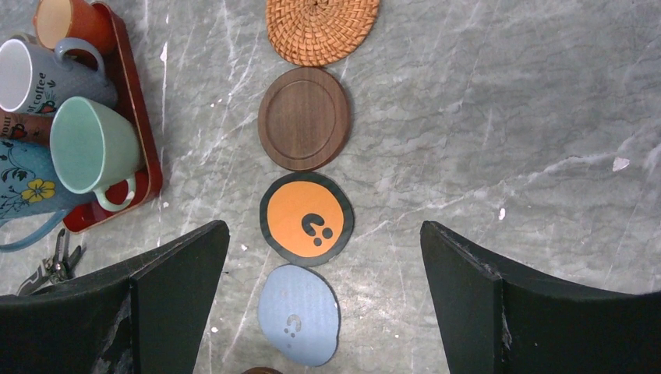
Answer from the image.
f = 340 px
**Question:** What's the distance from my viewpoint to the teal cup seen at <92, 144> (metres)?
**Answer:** 0.34

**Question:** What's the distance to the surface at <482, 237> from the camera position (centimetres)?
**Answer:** 24

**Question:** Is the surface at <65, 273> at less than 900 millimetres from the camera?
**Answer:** yes

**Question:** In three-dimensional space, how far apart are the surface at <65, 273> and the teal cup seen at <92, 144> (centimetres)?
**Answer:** 21

